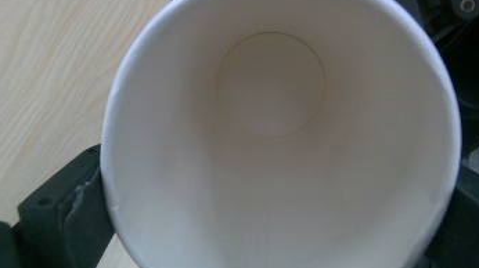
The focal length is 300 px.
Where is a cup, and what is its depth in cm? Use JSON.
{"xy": [277, 140], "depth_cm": 14.7}
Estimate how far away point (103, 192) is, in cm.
7.7
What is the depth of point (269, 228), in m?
0.103
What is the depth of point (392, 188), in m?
0.082
